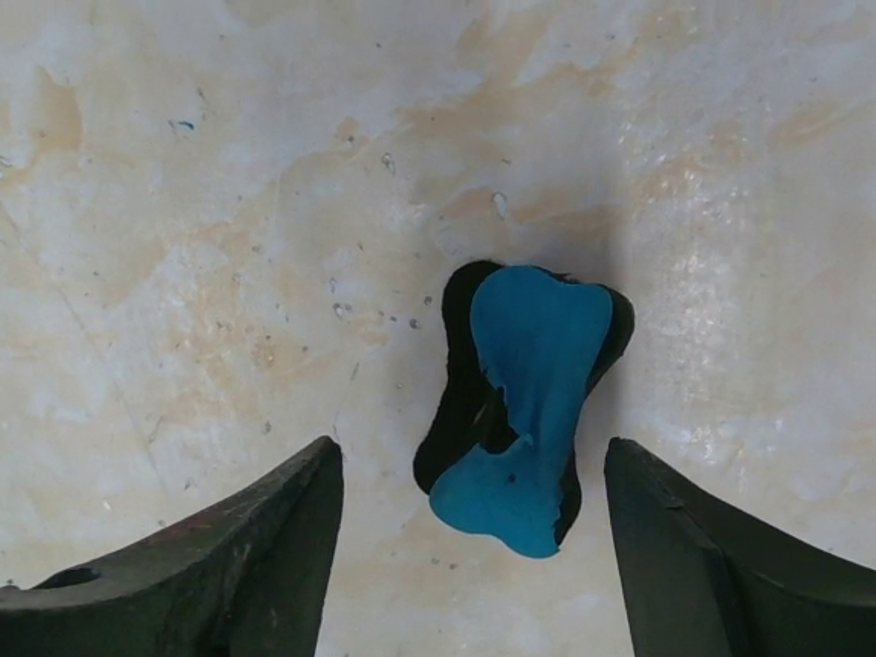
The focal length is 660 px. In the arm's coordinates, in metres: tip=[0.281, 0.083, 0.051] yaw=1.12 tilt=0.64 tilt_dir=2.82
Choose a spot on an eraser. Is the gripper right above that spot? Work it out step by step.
Eraser: pixel (522, 401)
Spot straight below the gripper: (486, 427)
Error right in the picture ≈ 0.009 m
Error up in the picture ≈ 0.007 m
Picture right, in the arm's axes = (cos(yaw), sin(yaw)) = (cos(1.12), sin(1.12)) = (0.436, 0.900)
Picture up, in the arm's axes = (-sin(yaw), cos(yaw)) = (-0.900, 0.436)
Move = error right × picture right + error up × picture up = 0.009 × (0.436, 0.900) + 0.007 × (-0.900, 0.436) = (-0.002, 0.011) m
New position = tip + move = (0.281, 0.083) + (-0.002, 0.011) = (0.279, 0.094) m
Length of the move = √((-0.002)² + 0.011²) = 0.011 m
Lined up (within 0.02 m)? 0.011 < 0.02, so yes
